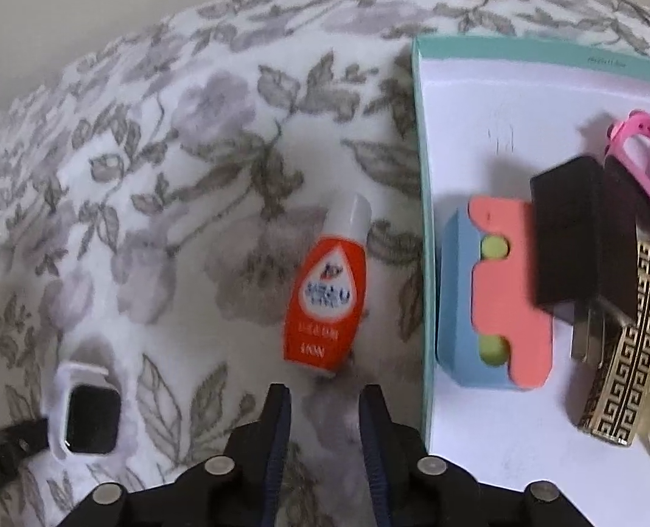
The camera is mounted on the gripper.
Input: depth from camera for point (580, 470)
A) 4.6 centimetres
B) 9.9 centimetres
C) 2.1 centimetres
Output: B
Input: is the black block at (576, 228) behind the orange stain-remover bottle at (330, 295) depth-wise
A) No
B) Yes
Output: A
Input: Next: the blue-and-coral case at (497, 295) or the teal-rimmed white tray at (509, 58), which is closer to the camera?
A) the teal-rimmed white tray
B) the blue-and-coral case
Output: B
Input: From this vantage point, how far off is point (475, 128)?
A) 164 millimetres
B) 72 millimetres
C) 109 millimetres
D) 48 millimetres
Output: A
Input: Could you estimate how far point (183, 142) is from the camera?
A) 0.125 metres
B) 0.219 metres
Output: B
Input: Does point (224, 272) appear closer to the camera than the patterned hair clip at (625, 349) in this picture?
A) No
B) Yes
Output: A
